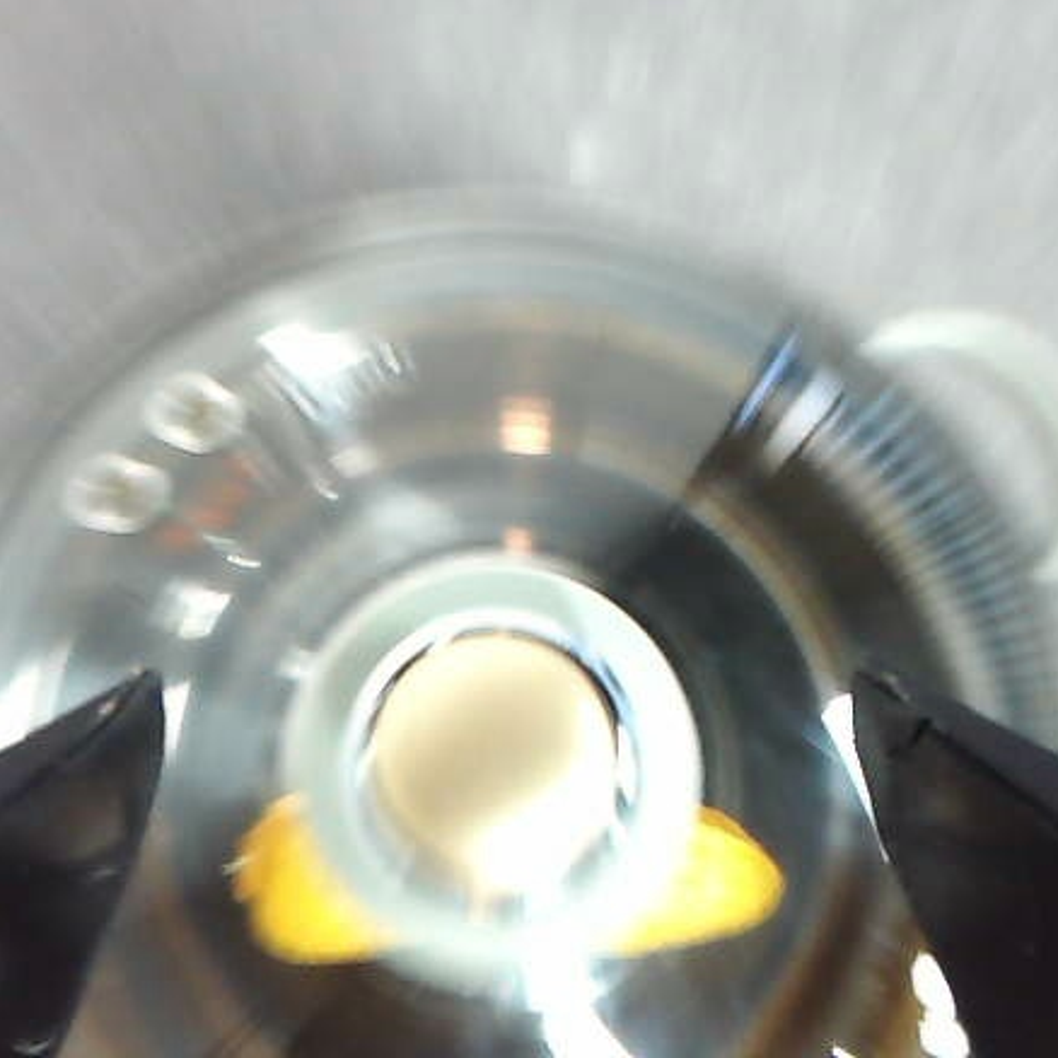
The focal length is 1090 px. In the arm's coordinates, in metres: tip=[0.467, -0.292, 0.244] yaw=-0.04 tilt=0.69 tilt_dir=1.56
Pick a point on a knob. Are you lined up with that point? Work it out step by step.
Knob: at (493, 740)
Going straight down, the gripper lands at: (518, 734)
Gap right in the image ≈ -0.003 m
Gap up in the image ≈ 0.000 m
Image right, in the arm's axes = (cos(yaw), sin(yaw)) = (cos(-0.04), sin(-0.04)) = (0.999, -0.040)
Image up, in the arm's axes = (-sin(yaw), cos(yaw)) = (0.040, 0.999)
Move = gap right × image right + gap up × image up = -0.003 × (0.999, -0.040) + 0.000 × (0.040, 0.999) = (-0.003, 0.000) m
New position = tip + move = (0.467, -0.292) + (-0.003, 0.000) = (0.464, -0.292) m
Distance to move = √((-0.003)² + 0.000²) = 0.003 m
Lined up (within 0.02 m)? 0.003 < 0.02, so yes
